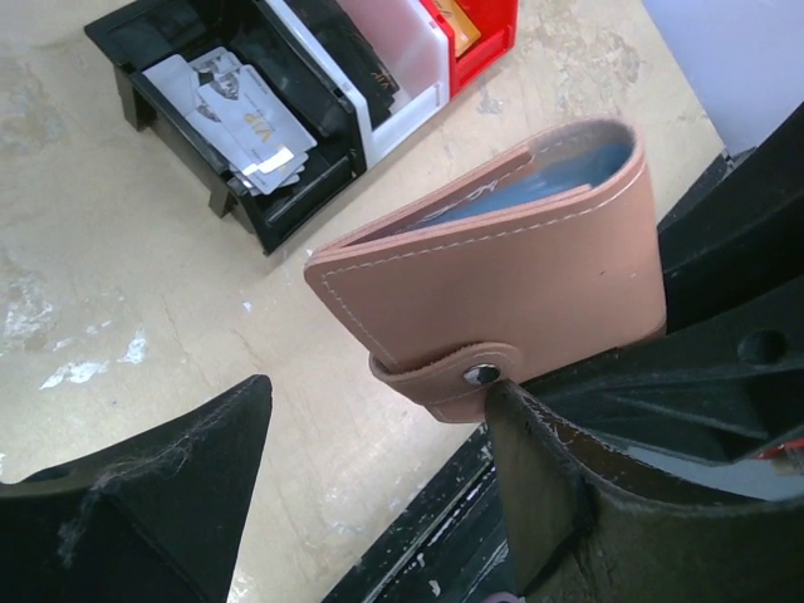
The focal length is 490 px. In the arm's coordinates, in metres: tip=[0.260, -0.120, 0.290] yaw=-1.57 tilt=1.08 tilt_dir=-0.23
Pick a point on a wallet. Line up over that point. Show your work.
Wallet: at (518, 273)
Where the gripper would land: (381, 388)
Error right in the picture ~ 0.006 m
Error up in the picture ~ 0.022 m
Picture right, in the arm's axes = (cos(yaw), sin(yaw)) = (cos(-1.57), sin(-1.57)) = (0.001, -1.000)
Picture up, in the arm's axes = (-sin(yaw), cos(yaw)) = (1.000, 0.001)
Move = error right * picture right + error up * picture up = 0.006 * (0.001, -1.000) + 0.022 * (1.000, 0.001) = (0.022, -0.006) m
Target = tip + move = (0.260, -0.120) + (0.022, -0.006) = (0.282, -0.126) m
Distance to move = sqrt(0.022**2 + (-0.006)**2) = 0.023 m
Already lined up (within 0.02 m)? 0.023 >= 0.02, so no
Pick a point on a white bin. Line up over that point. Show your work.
White bin: at (408, 40)
Where the gripper would land: (381, 388)
Error right in the picture ~ 0.104 m
Error up in the picture ~ 0.321 m
Picture right, in the arm's axes = (cos(yaw), sin(yaw)) = (cos(-1.57), sin(-1.57)) = (0.001, -1.000)
Picture up, in the arm's axes = (-sin(yaw), cos(yaw)) = (1.000, 0.001)
Move = error right * picture right + error up * picture up = 0.104 * (0.001, -1.000) + 0.321 * (1.000, 0.001) = (0.321, -0.104) m
Target = tip + move = (0.260, -0.120) + (0.321, -0.104) = (0.581, -0.224) m
Distance to move = sqrt(0.321**2 + (-0.104)**2) = 0.337 m
Already lined up (within 0.02 m)? 0.337 >= 0.02, so no
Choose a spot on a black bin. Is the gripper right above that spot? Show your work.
Black bin: at (141, 34)
Where the gripper would land: (381, 388)
Error right in the picture ~ -0.106 m
Error up in the picture ~ 0.249 m
Picture right, in the arm's axes = (cos(yaw), sin(yaw)) = (cos(-1.57), sin(-1.57)) = (0.001, -1.000)
Picture up, in the arm's axes = (-sin(yaw), cos(yaw)) = (1.000, 0.001)
Move = error right * picture right + error up * picture up = -0.106 * (0.001, -1.000) + 0.249 * (1.000, 0.001) = (0.249, 0.106) m
Target = tip + move = (0.260, -0.120) + (0.249, 0.106) = (0.509, -0.014) m
Distance to move = sqrt(0.249**2 + 0.106**2) = 0.271 m
Lined up (within 0.02 m)? 0.271 >= 0.02, so no
